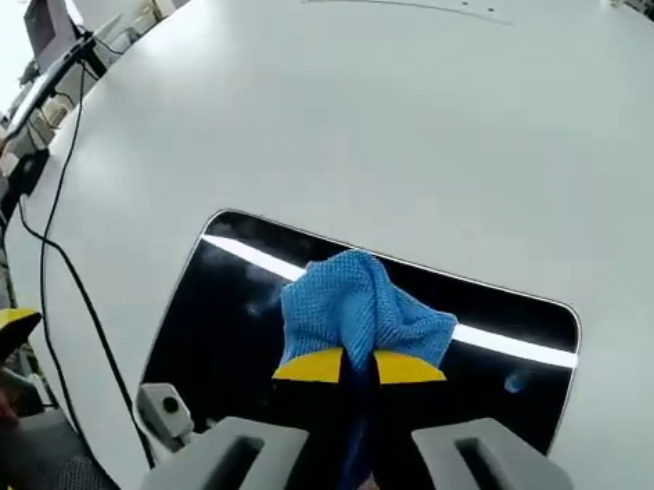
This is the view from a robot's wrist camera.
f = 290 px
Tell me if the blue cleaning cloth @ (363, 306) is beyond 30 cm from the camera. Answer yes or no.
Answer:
no
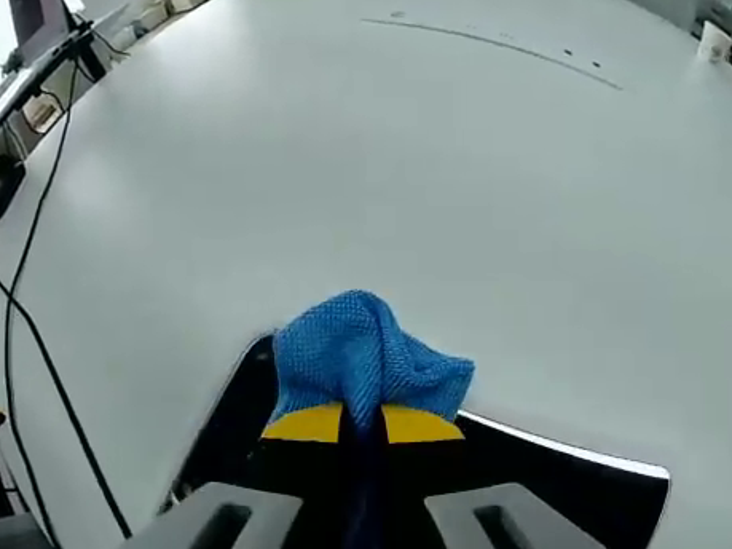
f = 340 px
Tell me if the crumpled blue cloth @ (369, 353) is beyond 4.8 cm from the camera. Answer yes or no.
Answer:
yes
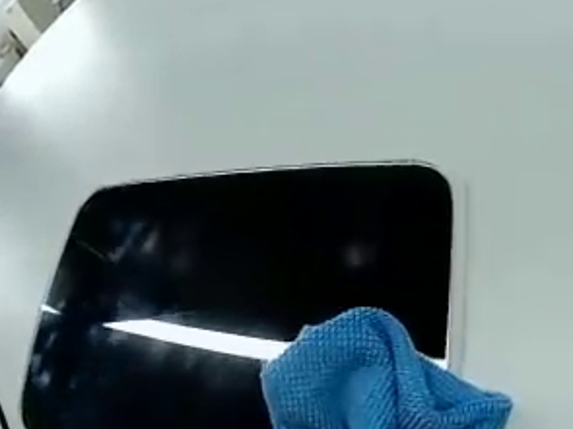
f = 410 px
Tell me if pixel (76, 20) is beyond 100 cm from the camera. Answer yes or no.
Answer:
no
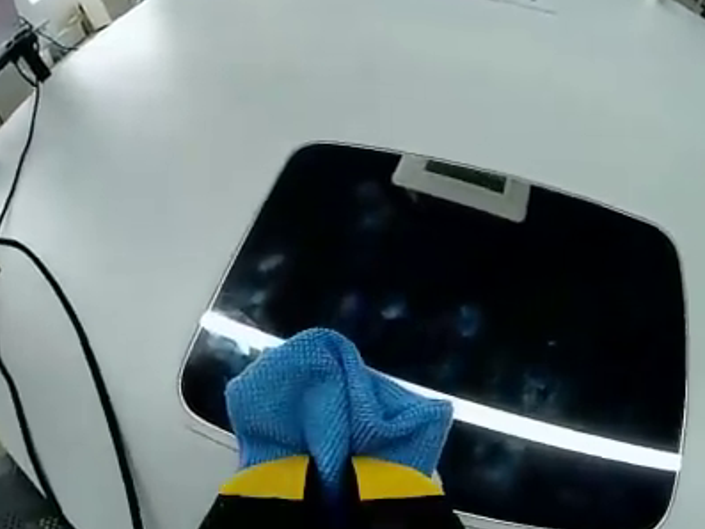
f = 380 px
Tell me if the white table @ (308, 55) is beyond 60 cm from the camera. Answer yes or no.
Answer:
no
